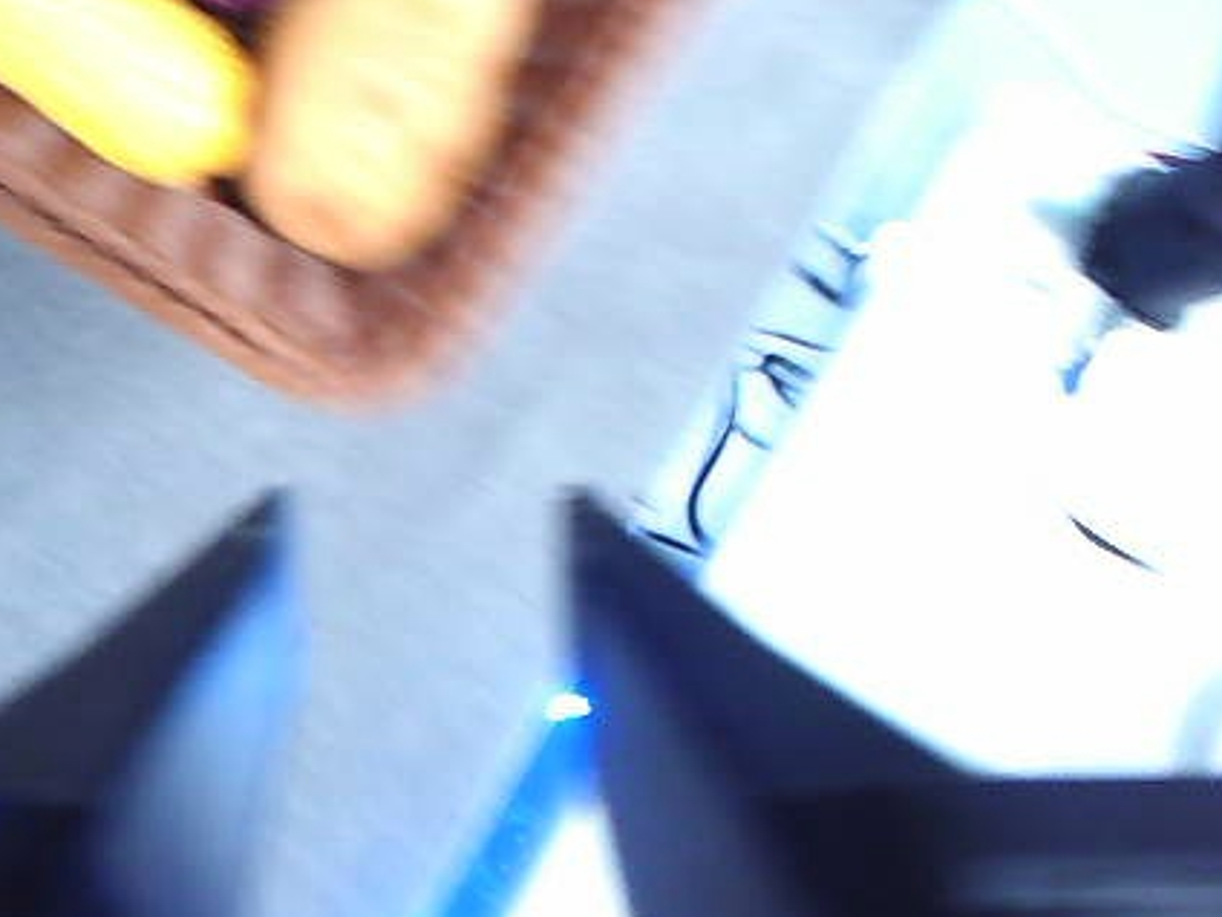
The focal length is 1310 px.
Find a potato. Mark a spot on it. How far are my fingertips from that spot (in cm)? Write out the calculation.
Where the fingertips would meet: pixel (425, 531), depth ≈ 13.3 cm
Potato: pixel (399, 33), depth ≈ 32.5 cm
Forward = object depth − fingertip depth = 32.5 − 13.3 = 19.2 cm
Right of the fingertips ≈ -0.7 cm
Down from the fingertips ≈ -8.5 cm
Distance = √(forward² + right² + down²) = √(19.2² + (-0.7)² + (-8.5)²) = 21.0 cm
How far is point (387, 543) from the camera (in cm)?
43.0
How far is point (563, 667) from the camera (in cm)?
9.3
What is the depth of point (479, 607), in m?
0.433
